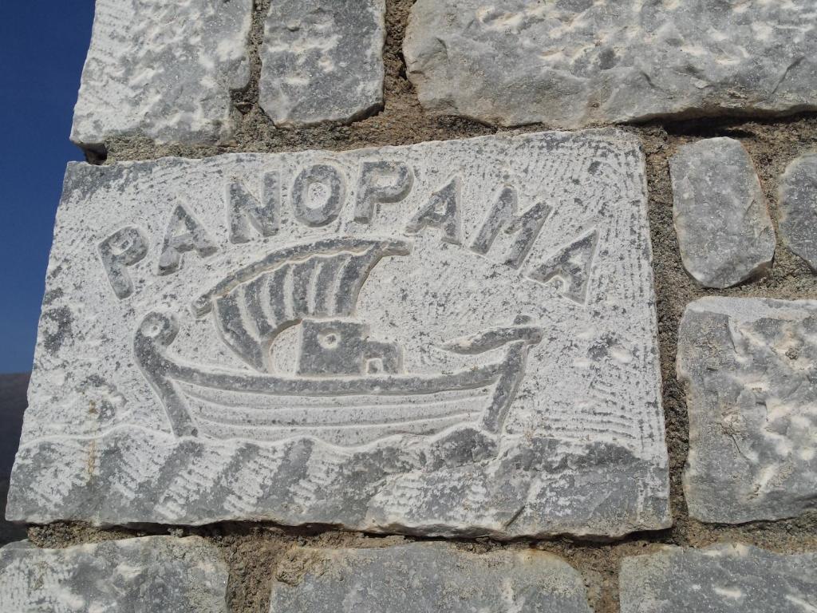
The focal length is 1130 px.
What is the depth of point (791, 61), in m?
0.979
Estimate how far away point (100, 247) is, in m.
1.039
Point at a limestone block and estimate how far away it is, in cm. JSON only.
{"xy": [356, 342], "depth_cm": 96.1}
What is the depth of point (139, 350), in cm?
99.6
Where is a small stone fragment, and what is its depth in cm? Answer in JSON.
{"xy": [720, 213], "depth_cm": 95.9}
